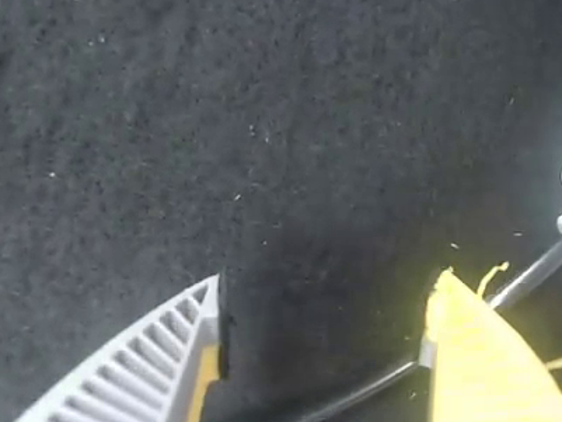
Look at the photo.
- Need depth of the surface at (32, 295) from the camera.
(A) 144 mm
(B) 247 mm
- A
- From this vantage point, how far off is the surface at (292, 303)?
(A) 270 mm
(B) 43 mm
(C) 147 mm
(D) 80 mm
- C
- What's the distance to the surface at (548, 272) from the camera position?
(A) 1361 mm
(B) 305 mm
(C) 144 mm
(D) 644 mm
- C
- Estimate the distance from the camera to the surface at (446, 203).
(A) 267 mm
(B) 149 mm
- B
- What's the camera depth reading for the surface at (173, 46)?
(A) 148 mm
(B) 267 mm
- A
